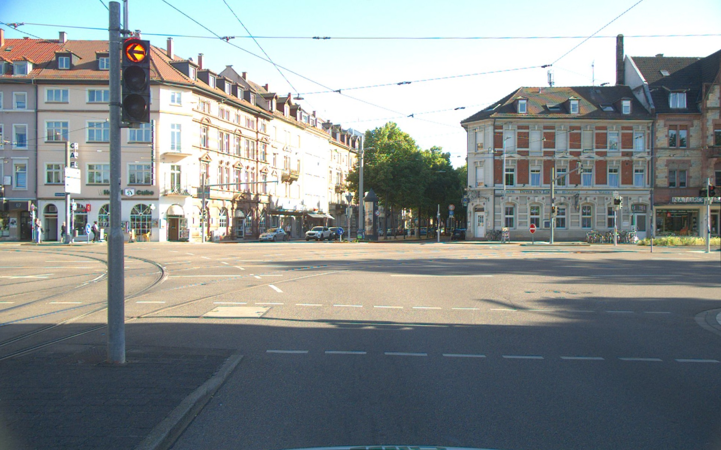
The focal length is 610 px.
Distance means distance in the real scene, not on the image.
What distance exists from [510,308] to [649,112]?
54692 millimetres

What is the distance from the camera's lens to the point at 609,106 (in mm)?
59778

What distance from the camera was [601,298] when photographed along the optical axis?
40.7ft

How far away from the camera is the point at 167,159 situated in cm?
5734

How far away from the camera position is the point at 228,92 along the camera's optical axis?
227ft

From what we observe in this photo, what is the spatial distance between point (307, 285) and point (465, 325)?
5587 mm

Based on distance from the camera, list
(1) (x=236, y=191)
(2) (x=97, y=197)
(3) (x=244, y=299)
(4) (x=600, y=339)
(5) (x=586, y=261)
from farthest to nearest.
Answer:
(1) (x=236, y=191) > (2) (x=97, y=197) > (5) (x=586, y=261) > (3) (x=244, y=299) > (4) (x=600, y=339)

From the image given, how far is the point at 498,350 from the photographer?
728 cm

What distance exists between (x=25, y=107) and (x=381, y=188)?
3707 cm

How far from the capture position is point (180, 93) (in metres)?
58.2

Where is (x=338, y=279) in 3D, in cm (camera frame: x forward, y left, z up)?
(1529, 71, -141)

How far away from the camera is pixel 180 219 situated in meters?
58.6

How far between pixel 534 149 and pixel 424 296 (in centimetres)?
4900

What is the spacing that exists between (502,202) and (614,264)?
120ft

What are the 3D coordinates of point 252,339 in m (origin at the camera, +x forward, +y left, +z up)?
(7.60, 1.43, -1.41)

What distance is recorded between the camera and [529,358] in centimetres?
698

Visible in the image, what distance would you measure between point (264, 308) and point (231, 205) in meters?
58.7

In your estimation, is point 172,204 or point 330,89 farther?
point 172,204

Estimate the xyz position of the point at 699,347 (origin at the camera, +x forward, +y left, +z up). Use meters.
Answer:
(7.74, -4.25, -1.53)

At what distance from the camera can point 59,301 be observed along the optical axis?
35.9ft

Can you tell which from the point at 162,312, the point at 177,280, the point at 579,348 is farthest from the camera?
the point at 177,280

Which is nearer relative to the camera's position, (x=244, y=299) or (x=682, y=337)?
(x=682, y=337)

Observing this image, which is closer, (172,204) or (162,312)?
(162,312)
